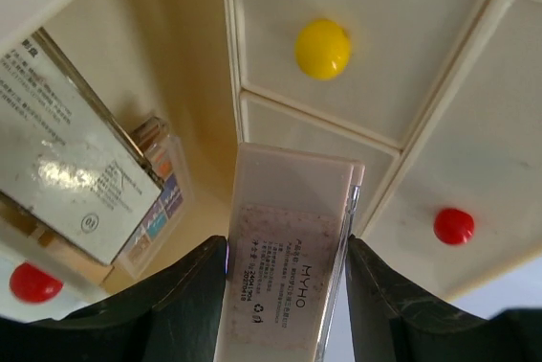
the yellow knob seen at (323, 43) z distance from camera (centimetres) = 12.4
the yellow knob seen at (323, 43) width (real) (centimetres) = 1.9
